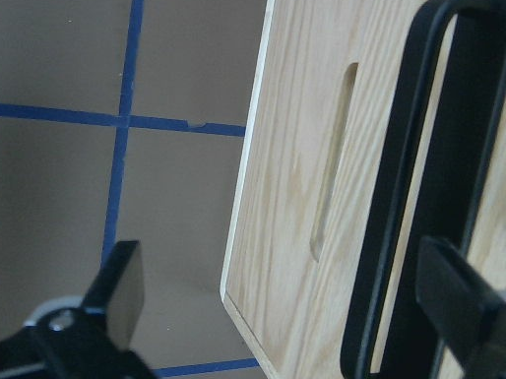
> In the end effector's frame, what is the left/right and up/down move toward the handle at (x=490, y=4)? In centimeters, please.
right: 8.1 centimeters, then up: 8.6 centimeters
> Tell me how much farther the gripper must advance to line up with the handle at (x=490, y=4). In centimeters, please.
3.6 centimeters
